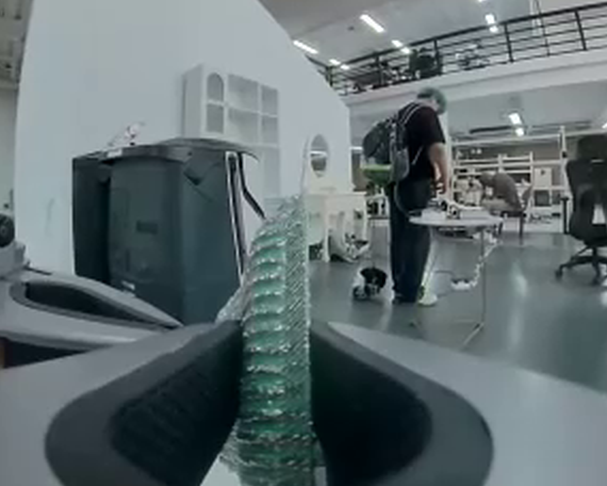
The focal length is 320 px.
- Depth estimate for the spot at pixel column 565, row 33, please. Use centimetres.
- 354.0 cm
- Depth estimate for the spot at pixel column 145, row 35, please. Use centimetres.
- 188.9 cm
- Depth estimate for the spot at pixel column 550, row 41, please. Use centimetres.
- 381.0 cm
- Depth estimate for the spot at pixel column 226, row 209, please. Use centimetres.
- 131.6 cm
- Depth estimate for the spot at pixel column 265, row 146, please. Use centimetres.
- 287.1 cm
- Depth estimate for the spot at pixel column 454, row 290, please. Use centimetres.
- 240.0 cm
